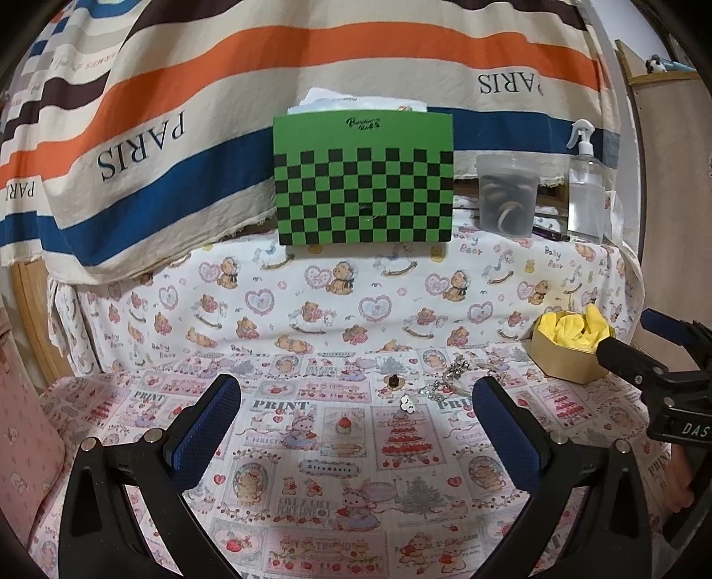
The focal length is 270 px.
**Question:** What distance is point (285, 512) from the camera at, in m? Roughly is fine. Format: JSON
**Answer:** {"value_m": 0.13}

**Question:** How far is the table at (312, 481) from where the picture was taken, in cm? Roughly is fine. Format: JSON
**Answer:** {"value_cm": 16}

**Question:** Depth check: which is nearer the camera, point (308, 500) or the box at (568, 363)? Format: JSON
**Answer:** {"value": "point (308, 500)"}

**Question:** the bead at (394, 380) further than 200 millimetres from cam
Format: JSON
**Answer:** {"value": true}

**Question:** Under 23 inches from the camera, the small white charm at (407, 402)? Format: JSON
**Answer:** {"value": true}

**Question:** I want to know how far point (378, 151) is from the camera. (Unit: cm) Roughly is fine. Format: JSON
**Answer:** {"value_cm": 23}

